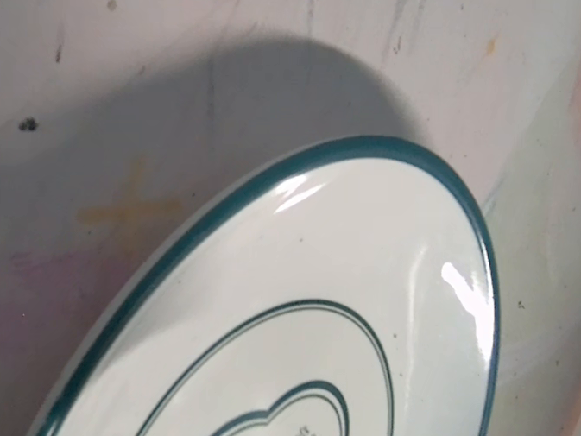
Q1. How far away does point <532, 8> sit from the point where this was shot?
A1. approx. 21.8 cm

Q2. How far away does the white black-rimmed plate near <234, 395> sit from the point where this was shot?
A2. approx. 13.7 cm

Q3. How far away does point <246, 107> sit from the point where this was shot?
A3. approx. 12.8 cm

Q4. How far away does point <21, 415> sit from the point where this was shot?
A4. approx. 9.9 cm

Q5. How far away does point <25, 209> sit from the point where this was shot?
A5. approx. 9.2 cm

Q6. How far away does point <561, 334> sit from the point where this was shot?
A6. approx. 32.2 cm

Q7. So how far away from us is point <389, 203> in this picture?
A7. approx. 15.9 cm

